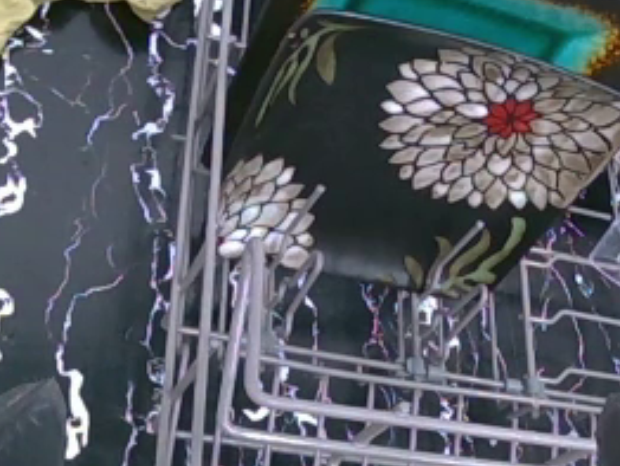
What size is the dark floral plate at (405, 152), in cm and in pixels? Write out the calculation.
True size ≈ 19.5 cm
Edges: (239, 125), (580, 193)
Size in pixels = √((580 - 239)² + (193 - 125)²) = 348 px
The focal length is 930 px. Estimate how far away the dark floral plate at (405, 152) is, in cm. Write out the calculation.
Depth = focal length × true size / size in pixels = 930 × 19.5 / 348 = 52.1 cm
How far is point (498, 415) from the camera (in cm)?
62.9
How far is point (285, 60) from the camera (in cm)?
42.9
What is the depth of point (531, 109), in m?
0.483
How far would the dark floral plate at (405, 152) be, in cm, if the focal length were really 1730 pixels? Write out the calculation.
Depth = focal length × true size / size in pixels = 1730 × 19.5 / 348 = 96.9 cm
